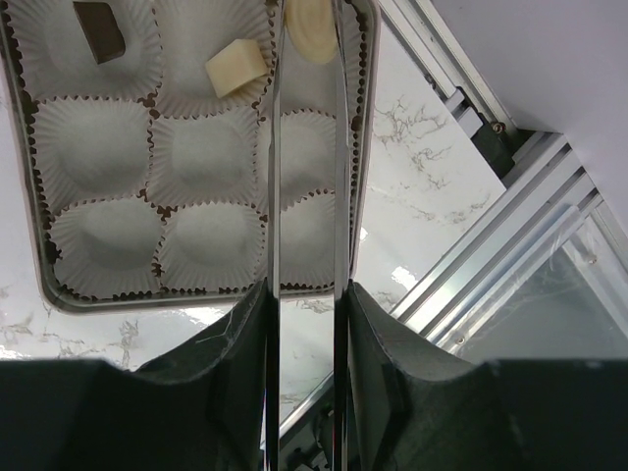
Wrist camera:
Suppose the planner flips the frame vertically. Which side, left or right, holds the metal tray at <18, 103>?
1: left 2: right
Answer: 1
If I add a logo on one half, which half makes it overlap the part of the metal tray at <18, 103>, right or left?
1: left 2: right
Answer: 1
